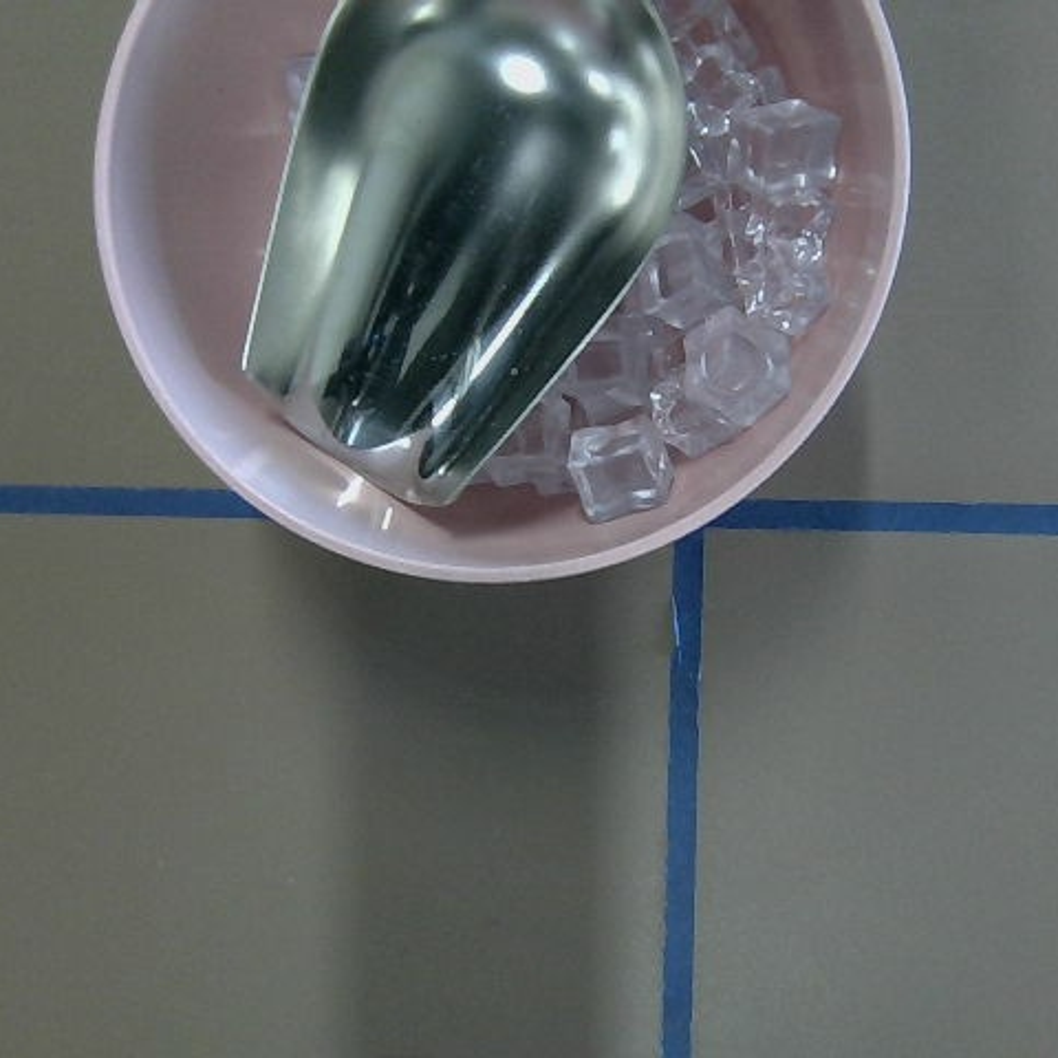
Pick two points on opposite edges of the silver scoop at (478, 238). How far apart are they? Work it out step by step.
True size ≈ 9.5 cm
Edges: (283, 191), (634, 276)
Size in the image = sqrt((634 - 283)^2 + (276 - 191)^2) = 361 px
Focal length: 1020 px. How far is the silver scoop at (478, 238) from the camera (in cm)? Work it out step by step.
Depth = focal length * true size / size in the image = 1020 * 9.5 / 361 = 26.8 cm
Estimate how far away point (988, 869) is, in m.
0.331
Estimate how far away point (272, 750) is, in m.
0.347
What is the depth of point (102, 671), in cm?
35.2
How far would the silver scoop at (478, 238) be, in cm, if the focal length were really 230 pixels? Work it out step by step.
Depth = focal length * true size / size in the image = 230 * 9.5 / 361 = 6.1 cm
